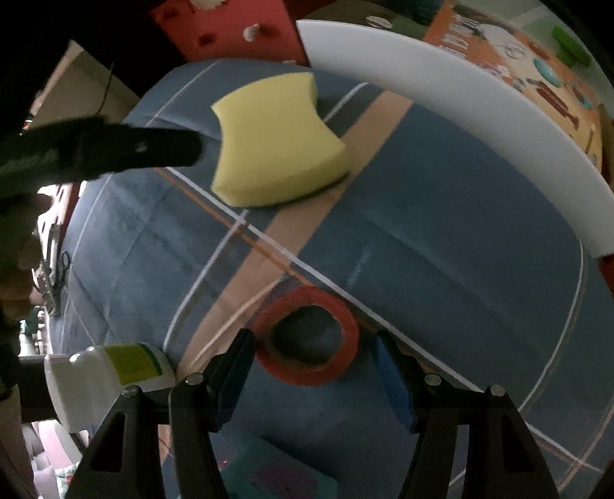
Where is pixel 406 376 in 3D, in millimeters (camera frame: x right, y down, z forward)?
(37, 40, 78)

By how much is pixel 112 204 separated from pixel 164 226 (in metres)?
0.108

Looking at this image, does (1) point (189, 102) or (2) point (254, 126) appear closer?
(2) point (254, 126)

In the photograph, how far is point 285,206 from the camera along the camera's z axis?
14.1 centimetres

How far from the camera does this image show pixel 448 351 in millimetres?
112

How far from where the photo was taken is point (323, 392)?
0.124 meters

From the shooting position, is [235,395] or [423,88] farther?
[423,88]

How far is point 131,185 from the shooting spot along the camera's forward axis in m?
0.177

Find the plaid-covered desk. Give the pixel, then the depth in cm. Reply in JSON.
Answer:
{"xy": [441, 214], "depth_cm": 12.3}

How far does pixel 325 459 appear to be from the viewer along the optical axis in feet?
0.383

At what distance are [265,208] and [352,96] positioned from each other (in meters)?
0.115

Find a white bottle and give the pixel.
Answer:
[103,379]

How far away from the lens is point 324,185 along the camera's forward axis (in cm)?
13.0

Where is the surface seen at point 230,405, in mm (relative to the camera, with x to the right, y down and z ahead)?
(-31, 52, 77)

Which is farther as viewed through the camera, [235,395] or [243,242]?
[243,242]

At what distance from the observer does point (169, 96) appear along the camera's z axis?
196 millimetres

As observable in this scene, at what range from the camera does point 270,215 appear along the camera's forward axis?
0.143 m

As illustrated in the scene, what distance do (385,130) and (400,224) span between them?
72mm

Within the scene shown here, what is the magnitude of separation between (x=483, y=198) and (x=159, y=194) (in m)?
0.247

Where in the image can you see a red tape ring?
(307, 338)
